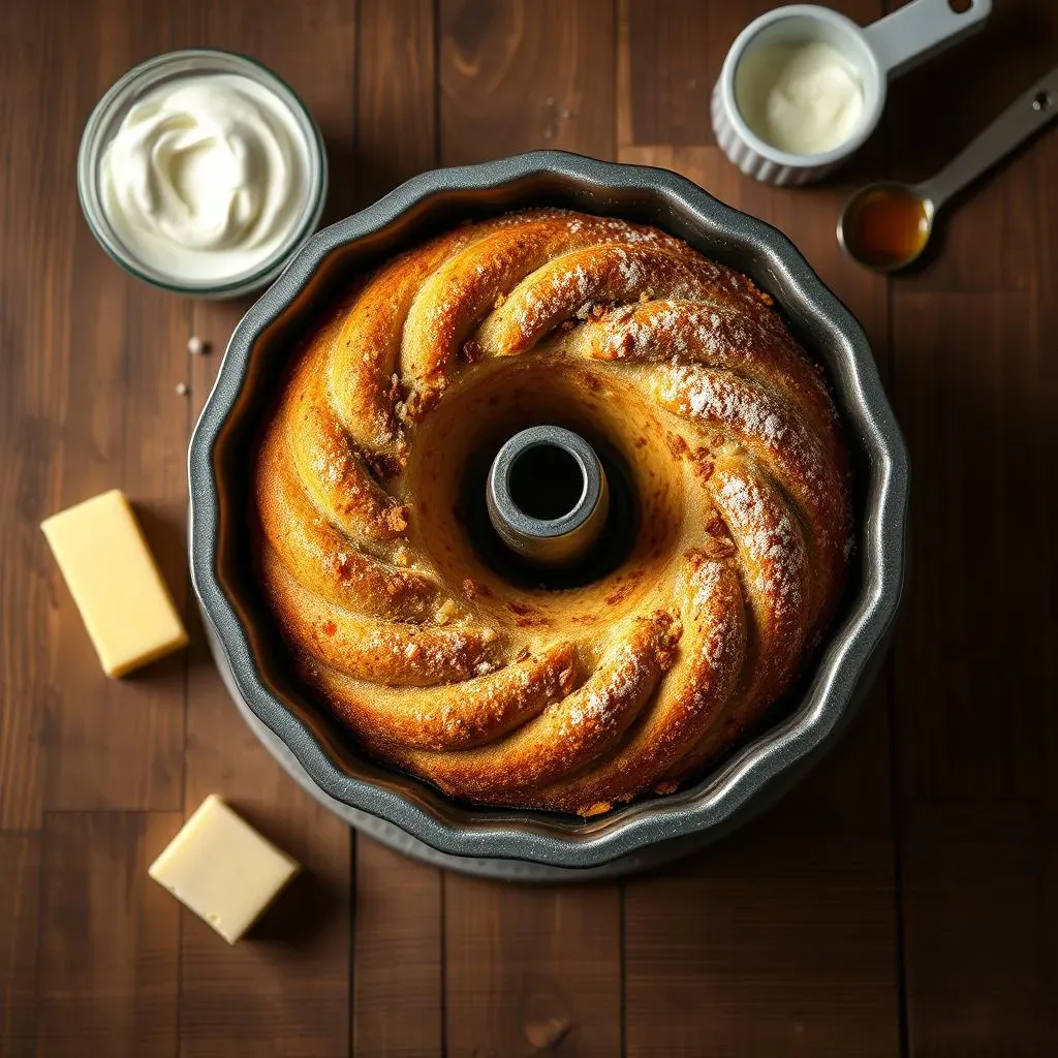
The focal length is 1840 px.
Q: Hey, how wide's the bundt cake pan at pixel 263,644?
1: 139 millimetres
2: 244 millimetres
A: 2
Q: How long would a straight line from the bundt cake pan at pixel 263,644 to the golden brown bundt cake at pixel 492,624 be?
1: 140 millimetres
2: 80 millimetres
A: 2
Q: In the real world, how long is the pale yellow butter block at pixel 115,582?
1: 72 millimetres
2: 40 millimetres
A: 1
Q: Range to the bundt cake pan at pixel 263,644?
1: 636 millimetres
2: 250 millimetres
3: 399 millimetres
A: 1
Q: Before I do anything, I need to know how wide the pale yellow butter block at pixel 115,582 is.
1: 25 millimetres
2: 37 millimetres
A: 2
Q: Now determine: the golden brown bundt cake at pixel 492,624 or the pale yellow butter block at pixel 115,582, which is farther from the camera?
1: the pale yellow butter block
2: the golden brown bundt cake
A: 1
